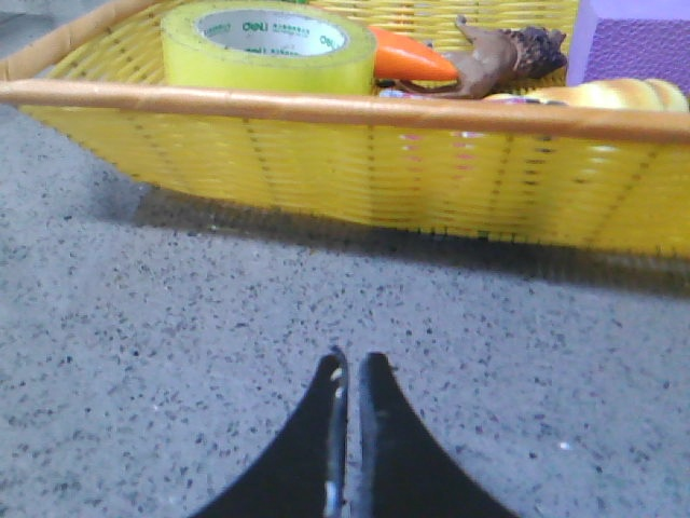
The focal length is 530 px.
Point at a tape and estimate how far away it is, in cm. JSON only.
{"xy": [252, 32], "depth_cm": 31.6}
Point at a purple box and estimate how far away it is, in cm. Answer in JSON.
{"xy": [623, 38], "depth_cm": 29.3}
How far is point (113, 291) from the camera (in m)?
0.206
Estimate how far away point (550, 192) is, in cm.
18.7
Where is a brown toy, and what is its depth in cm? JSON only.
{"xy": [507, 54], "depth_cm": 34.7}
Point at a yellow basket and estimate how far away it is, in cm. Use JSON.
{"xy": [554, 175], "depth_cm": 17.9}
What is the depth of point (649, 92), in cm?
25.0
